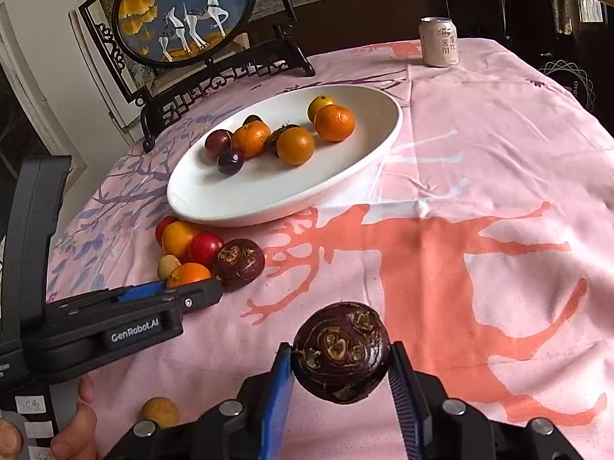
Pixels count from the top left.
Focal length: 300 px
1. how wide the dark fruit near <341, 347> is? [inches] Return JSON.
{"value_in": 1.5}
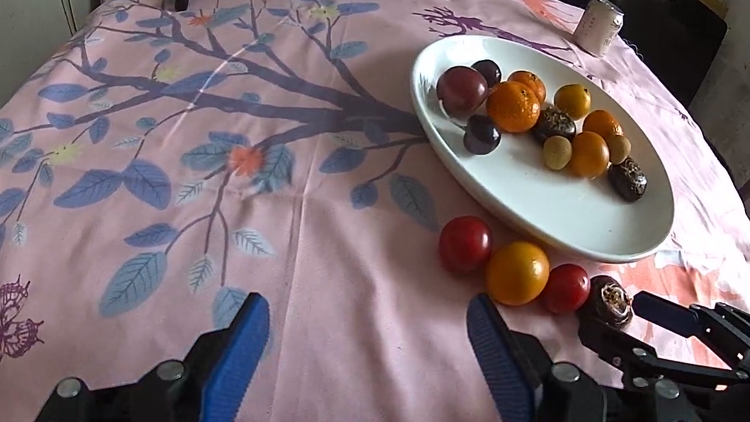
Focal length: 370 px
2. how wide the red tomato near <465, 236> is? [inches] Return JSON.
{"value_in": 1.2}
